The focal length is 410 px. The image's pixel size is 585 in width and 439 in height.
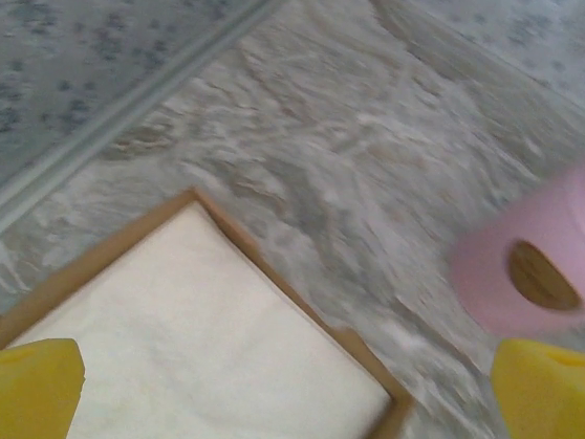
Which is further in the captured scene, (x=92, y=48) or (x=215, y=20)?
(x=215, y=20)

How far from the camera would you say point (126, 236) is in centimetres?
27.2

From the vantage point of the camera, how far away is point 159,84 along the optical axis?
40.6cm

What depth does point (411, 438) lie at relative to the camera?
0.31 meters

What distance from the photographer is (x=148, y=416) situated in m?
0.25

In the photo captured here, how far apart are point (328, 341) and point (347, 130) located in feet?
0.71

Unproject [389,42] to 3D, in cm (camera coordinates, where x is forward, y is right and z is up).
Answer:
(49.7, 11.8, 21.6)

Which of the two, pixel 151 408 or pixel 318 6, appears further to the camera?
pixel 318 6

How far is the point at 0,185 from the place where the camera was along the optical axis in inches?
14.06

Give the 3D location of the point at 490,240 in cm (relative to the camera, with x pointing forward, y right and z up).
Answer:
(32.9, 15.6, -1.6)

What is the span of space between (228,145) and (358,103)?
15.4 cm

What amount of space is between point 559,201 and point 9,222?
1.291 ft

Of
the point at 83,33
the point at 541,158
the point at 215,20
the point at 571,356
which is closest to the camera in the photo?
the point at 571,356

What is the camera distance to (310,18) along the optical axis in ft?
1.59

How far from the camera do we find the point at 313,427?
26.9 cm

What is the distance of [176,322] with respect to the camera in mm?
278

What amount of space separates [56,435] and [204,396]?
0.19 meters

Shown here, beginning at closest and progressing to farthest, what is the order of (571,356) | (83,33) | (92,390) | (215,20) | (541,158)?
1. (571,356)
2. (92,390)
3. (83,33)
4. (541,158)
5. (215,20)

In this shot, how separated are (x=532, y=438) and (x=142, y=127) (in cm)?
36.1

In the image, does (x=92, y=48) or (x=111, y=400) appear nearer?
(x=111, y=400)

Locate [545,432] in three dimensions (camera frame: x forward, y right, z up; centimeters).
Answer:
(7.8, 4.7, -3.9)

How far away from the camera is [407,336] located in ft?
1.11

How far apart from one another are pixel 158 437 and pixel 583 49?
609 mm
